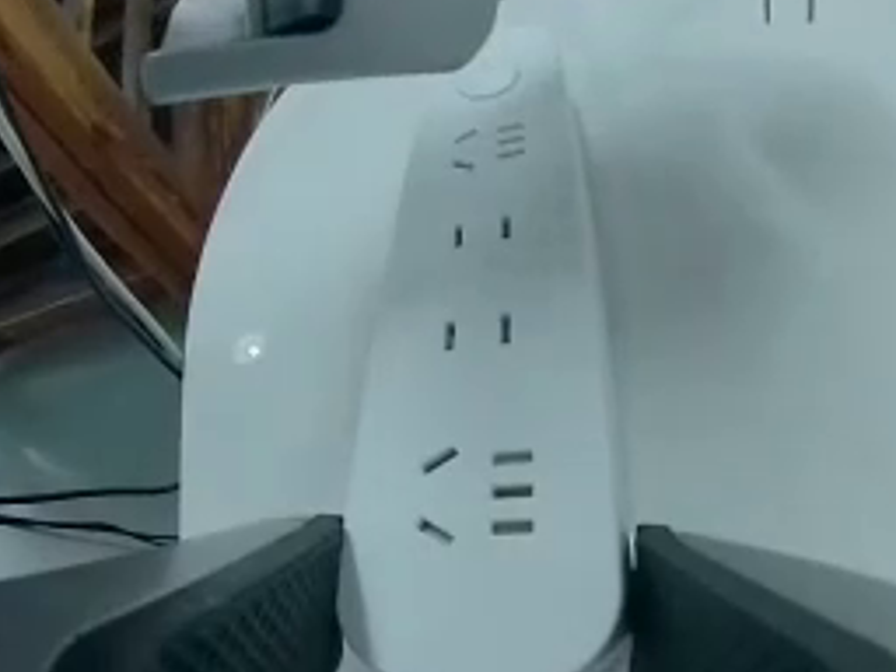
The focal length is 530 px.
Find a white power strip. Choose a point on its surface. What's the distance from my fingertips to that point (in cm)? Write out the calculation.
Where the fingertips would meet: at (466, 519), depth: about 10.7 cm
White power strip: at (491, 404), depth: about 10.3 cm
Ahead = object depth - fingertip depth = 10.3 - 10.7 = -0.4 cm
Right of the fingertips: about 0.6 cm
Down from the fingertips: about -2.7 cm
Total distance = sqrt(ahead^2 + right^2 + down^2) = sqrt((-0.4)^2 + 0.6^2 + (-2.7)^2) = 2.8 cm
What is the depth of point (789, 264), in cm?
14.1
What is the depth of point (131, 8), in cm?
114.1
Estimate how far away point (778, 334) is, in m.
0.13
